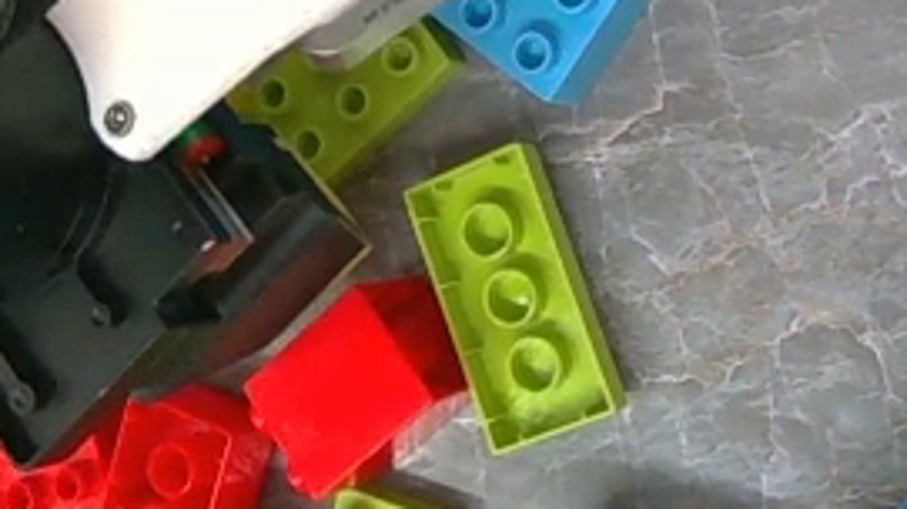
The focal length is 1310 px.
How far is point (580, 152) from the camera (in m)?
0.305
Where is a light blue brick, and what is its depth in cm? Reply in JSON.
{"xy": [550, 11], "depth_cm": 28.9}
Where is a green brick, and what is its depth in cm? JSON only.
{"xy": [490, 226], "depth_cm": 30.3}
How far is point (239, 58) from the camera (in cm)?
22.2
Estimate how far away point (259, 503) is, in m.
0.328
